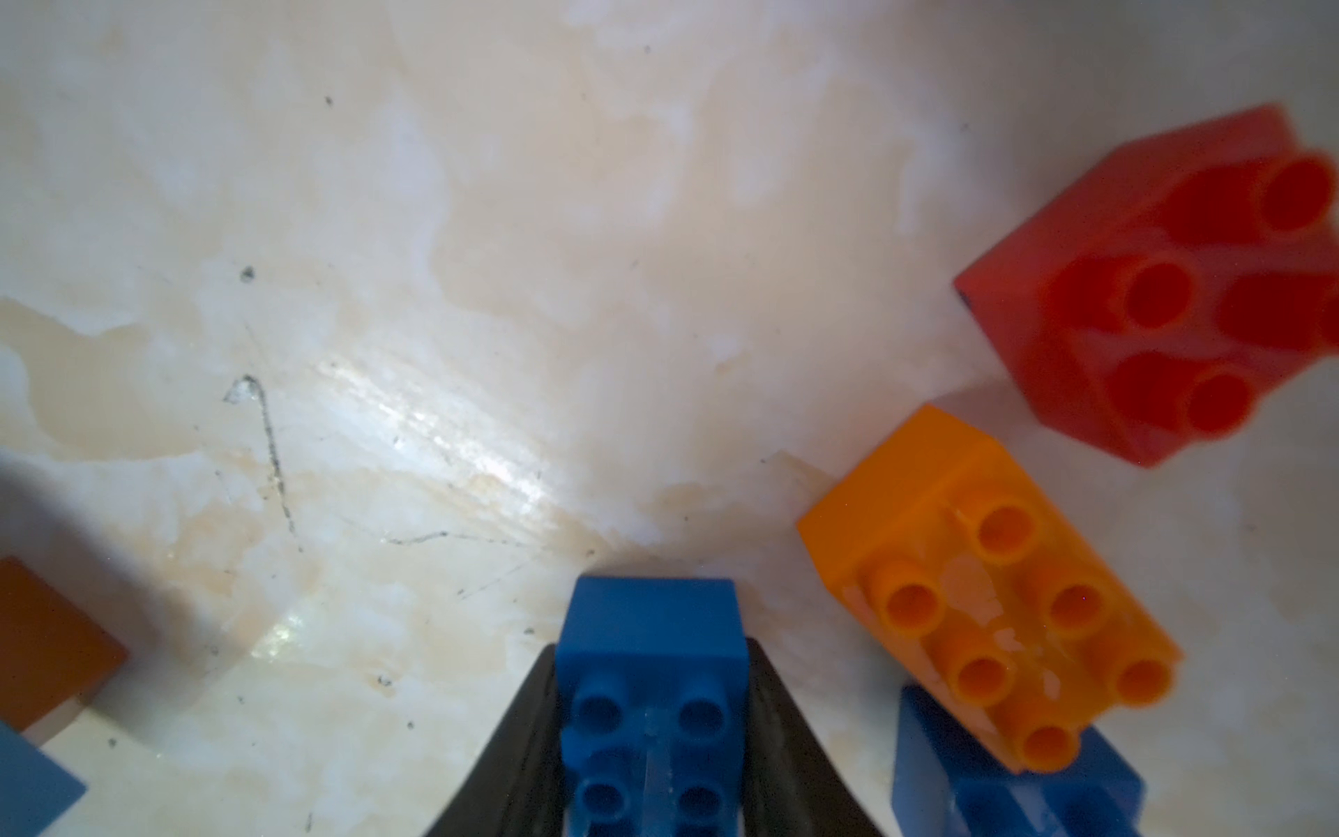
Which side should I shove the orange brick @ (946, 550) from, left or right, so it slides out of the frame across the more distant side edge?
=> Right.
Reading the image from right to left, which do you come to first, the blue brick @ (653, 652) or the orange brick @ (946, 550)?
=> The orange brick.
